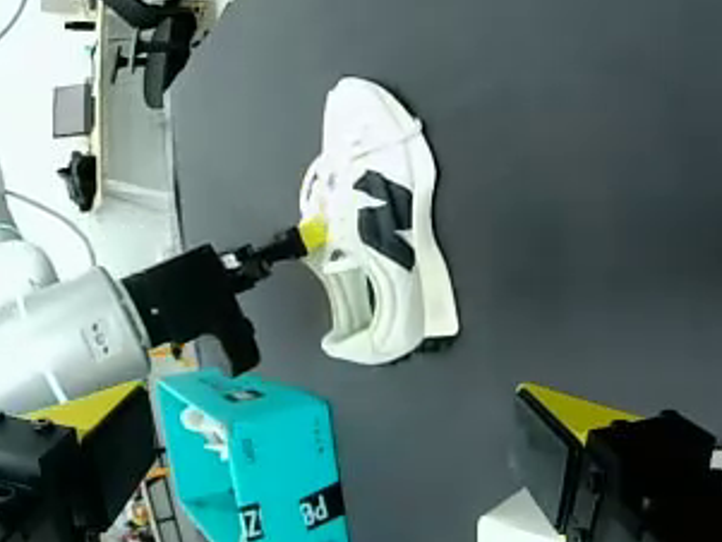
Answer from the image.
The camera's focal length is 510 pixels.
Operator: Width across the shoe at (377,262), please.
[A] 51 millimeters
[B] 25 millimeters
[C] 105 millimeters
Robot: C
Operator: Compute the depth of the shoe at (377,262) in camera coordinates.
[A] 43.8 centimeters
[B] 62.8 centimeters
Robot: A
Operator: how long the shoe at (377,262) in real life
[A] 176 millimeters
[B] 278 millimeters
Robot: B
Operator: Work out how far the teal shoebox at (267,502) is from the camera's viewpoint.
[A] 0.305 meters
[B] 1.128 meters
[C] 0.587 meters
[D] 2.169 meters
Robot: C
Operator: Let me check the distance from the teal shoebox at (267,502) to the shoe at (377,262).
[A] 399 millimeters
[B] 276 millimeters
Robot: A
